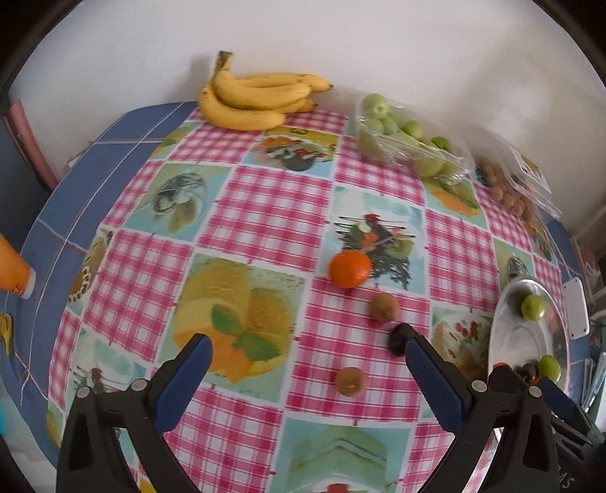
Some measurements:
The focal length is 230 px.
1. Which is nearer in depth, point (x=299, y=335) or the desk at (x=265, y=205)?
point (x=299, y=335)
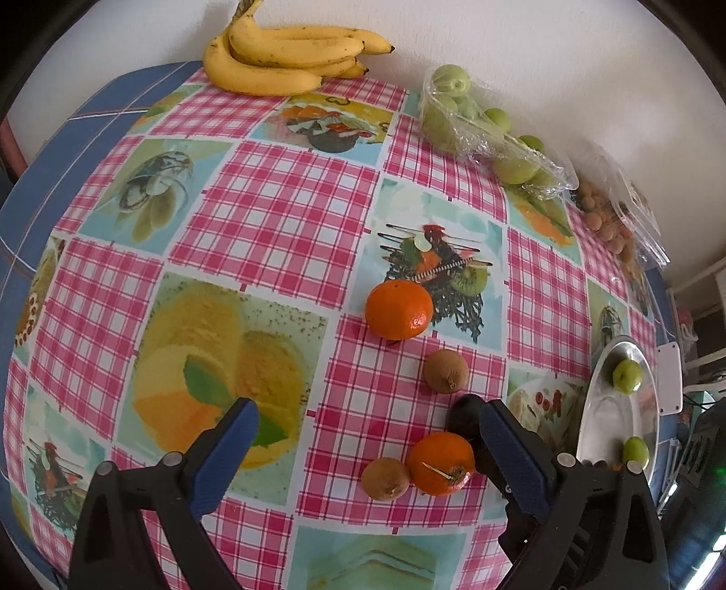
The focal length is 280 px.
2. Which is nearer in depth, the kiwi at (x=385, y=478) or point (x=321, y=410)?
kiwi at (x=385, y=478)
